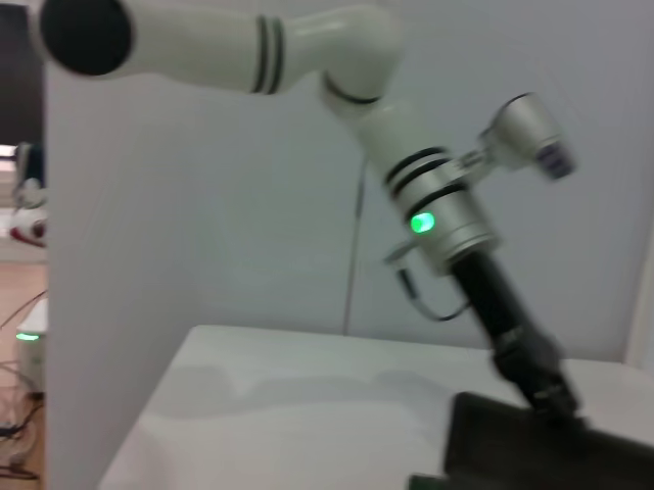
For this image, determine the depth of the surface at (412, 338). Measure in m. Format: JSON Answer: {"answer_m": 0.790}
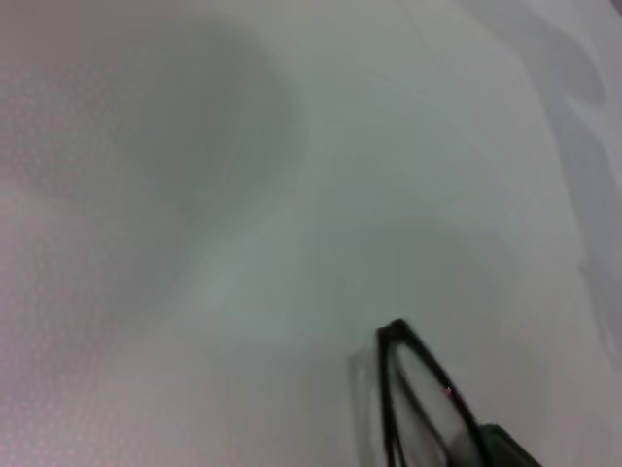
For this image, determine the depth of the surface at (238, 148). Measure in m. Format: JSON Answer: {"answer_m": 0.220}
